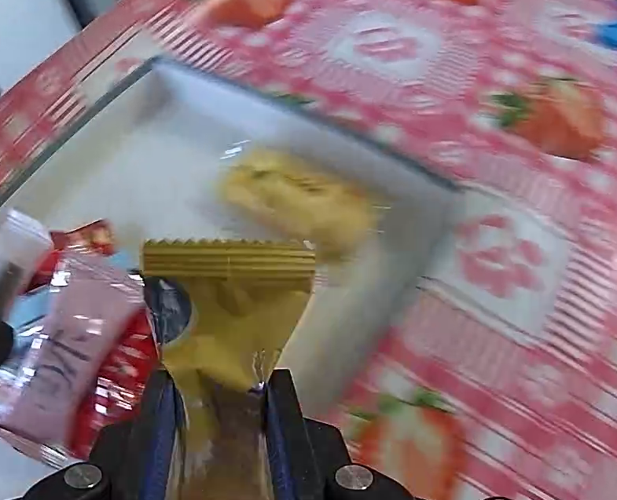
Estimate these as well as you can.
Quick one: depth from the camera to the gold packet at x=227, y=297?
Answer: approx. 111 mm
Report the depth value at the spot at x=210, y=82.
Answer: approx. 267 mm
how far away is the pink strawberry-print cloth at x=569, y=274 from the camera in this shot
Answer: approx. 222 mm
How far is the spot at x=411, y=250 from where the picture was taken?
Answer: approx. 232 mm
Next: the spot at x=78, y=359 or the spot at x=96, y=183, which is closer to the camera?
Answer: the spot at x=78, y=359
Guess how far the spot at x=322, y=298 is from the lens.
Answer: approx. 224 mm
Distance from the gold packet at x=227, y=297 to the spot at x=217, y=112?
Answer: approx. 201 mm
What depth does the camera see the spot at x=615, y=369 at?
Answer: approx. 195 mm
